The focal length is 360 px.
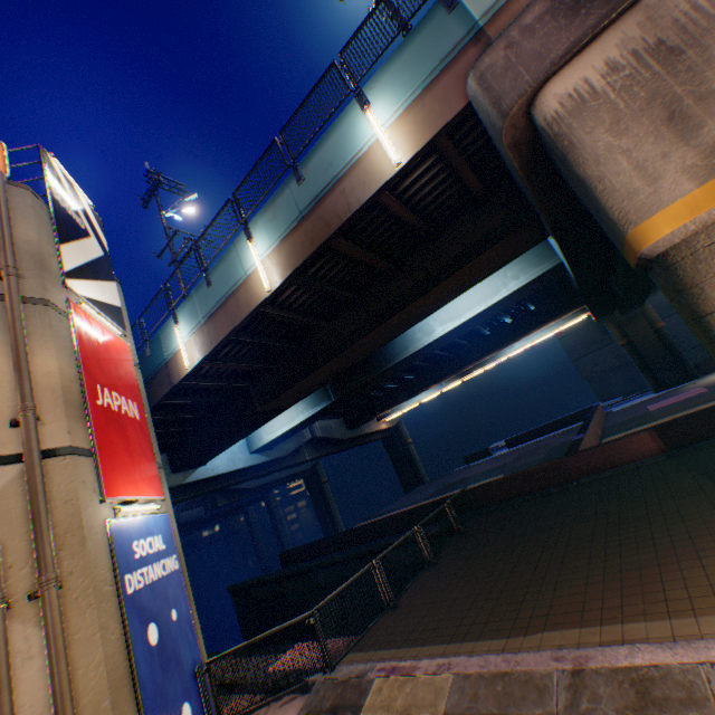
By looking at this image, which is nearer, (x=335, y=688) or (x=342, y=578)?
(x=335, y=688)

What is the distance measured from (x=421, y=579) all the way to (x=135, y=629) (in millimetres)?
7306

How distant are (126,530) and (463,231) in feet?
36.5

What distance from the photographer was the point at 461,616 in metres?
7.28

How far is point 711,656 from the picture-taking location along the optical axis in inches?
156

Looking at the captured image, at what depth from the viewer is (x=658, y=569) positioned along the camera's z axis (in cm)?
601

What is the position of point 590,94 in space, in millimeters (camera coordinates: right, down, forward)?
(3558, -4019, 5461)

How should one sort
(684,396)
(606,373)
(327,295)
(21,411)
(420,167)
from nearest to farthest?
(21,411), (420,167), (327,295), (684,396), (606,373)

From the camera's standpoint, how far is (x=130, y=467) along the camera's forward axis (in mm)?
7625

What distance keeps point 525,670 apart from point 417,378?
25.2m

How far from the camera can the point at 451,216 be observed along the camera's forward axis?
11.1 m

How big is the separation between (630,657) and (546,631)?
147 cm

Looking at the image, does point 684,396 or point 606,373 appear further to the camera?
point 606,373

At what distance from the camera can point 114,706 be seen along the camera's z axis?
4.99 m

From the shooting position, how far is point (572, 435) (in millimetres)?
25812

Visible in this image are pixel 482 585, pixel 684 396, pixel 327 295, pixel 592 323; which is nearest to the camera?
pixel 482 585

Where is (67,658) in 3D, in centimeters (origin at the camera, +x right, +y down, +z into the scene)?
(-377, 391, 464)

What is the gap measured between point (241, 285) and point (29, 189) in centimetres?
527

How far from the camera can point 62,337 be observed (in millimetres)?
6941

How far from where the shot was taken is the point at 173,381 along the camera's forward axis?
14.0 meters

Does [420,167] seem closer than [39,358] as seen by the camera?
No

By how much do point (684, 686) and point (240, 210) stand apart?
43.8 ft

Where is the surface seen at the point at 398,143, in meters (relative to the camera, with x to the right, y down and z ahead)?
(0.94, -4.96, 8.28)
